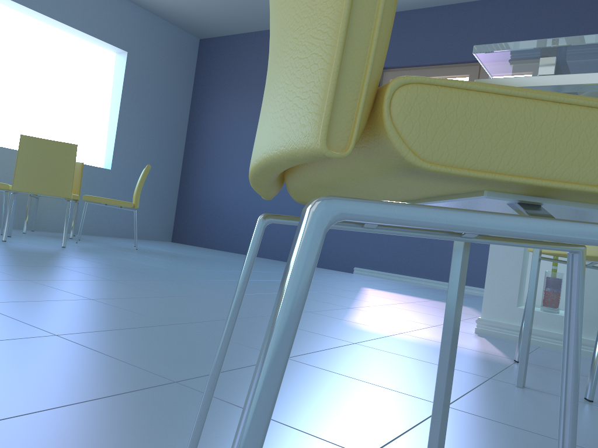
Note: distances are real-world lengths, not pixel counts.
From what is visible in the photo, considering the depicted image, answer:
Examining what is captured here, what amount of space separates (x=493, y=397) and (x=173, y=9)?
5.42 metres

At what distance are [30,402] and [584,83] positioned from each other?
886 mm

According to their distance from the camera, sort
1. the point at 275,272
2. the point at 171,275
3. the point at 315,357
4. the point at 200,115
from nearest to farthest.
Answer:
1. the point at 315,357
2. the point at 171,275
3. the point at 275,272
4. the point at 200,115

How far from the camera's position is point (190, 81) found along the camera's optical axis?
247 inches

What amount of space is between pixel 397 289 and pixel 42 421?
126 inches

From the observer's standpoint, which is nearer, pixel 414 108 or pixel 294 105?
pixel 414 108

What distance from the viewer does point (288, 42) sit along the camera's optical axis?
0.29 meters

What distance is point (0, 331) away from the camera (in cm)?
113

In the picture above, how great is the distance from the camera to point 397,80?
22cm

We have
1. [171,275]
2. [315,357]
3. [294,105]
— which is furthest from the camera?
[171,275]

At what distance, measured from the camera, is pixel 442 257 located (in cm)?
442

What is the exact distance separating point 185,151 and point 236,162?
2.79 feet

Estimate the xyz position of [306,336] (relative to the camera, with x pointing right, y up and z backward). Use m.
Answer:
(0.02, -0.33, -1.54)

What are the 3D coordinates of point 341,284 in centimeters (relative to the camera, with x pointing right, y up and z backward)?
(29, -41, -348)

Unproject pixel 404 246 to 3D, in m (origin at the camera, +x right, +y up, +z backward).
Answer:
(0.94, -0.20, -4.62)

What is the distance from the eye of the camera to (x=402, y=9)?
4.80 meters

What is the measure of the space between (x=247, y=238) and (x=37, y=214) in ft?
6.75

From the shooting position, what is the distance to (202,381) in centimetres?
97

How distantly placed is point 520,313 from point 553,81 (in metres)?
1.51

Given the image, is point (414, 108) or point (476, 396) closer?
point (414, 108)

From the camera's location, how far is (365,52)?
21 cm

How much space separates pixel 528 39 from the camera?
165 inches

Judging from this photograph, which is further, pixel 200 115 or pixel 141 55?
pixel 200 115
